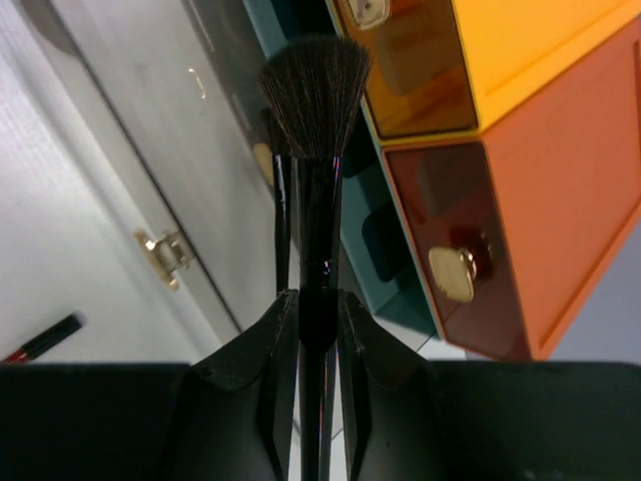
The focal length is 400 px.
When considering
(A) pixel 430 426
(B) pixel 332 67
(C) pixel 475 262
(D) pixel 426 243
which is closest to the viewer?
(A) pixel 430 426

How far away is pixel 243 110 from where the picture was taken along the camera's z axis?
1.164 ft

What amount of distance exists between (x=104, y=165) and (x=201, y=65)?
11.6 centimetres

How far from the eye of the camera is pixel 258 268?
15.30 inches

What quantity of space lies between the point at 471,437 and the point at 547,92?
0.246 metres

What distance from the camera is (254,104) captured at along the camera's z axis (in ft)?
1.189

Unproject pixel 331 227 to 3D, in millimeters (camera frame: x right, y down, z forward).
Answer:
(5, -4, 136)

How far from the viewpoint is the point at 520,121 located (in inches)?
8.17

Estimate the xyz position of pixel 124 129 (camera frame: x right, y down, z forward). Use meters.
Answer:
(-0.149, -0.085, 0.305)

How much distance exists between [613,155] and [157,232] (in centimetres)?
36.2

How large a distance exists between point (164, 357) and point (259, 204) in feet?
0.531

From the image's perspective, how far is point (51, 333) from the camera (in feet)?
0.946

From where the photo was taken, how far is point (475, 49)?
0.176 meters

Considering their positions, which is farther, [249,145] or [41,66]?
[249,145]

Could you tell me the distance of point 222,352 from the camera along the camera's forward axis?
0.085 metres

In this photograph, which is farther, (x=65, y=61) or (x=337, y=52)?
(x=65, y=61)

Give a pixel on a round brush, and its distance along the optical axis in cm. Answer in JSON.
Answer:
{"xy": [315, 90], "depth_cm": 13.1}

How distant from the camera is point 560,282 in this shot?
0.262 m
